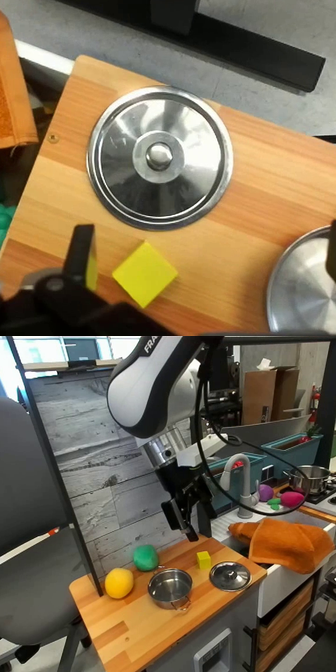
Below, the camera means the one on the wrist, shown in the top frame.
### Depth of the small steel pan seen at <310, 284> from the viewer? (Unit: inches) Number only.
12.3

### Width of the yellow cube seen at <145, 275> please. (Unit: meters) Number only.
0.034

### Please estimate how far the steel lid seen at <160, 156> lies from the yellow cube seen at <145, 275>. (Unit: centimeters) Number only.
8.6

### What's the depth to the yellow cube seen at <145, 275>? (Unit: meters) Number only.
0.290

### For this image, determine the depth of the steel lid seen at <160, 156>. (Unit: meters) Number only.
0.310

